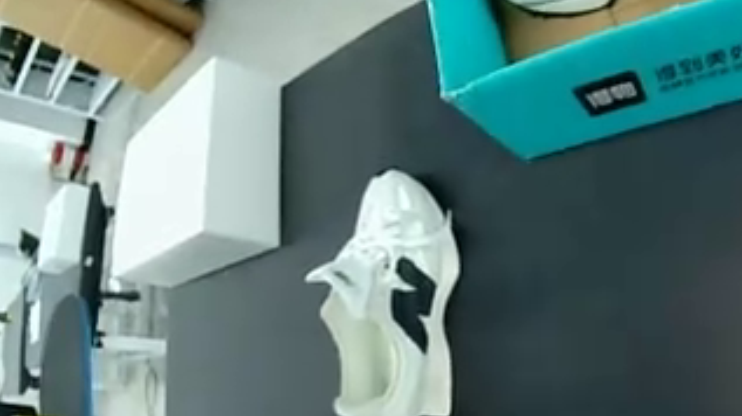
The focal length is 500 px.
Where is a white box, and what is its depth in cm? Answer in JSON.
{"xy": [202, 174], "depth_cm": 68.9}
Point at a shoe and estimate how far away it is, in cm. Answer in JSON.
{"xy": [389, 300], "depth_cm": 48.7}
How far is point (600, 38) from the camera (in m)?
0.284
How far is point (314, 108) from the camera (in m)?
0.756
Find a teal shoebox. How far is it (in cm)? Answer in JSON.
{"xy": [665, 78], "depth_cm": 31.3}
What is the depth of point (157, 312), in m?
2.680
